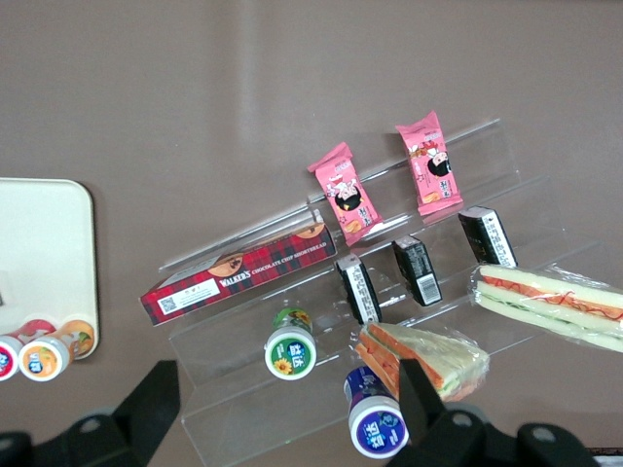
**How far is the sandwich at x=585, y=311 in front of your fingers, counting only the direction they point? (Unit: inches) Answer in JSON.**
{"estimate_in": 7.3}

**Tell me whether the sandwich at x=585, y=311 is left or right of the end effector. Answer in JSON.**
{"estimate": "right"}

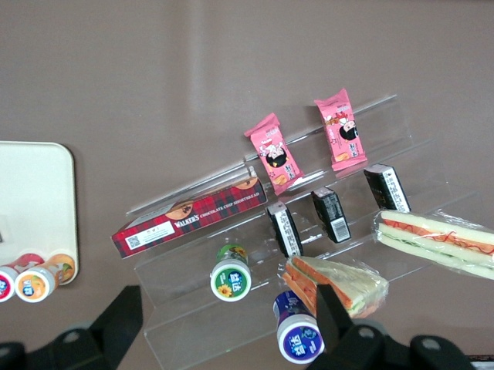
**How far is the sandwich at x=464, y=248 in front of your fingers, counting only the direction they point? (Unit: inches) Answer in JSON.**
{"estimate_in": 7.3}

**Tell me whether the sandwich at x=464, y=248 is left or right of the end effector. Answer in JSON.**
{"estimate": "right"}

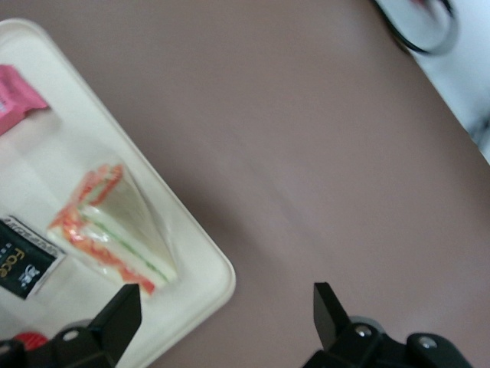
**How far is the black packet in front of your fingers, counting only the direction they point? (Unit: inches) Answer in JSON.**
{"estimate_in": 5.2}

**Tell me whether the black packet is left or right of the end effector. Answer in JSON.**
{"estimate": "left"}

